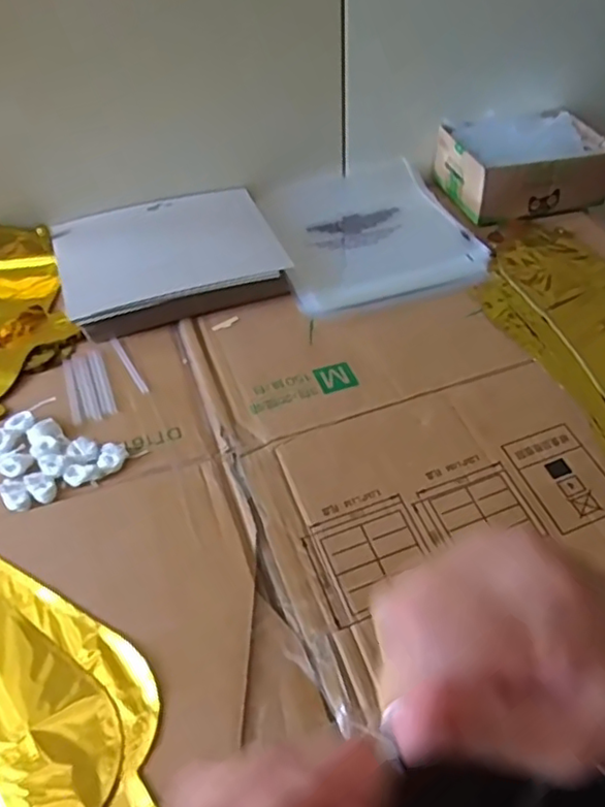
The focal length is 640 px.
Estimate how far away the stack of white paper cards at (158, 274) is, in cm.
64.5
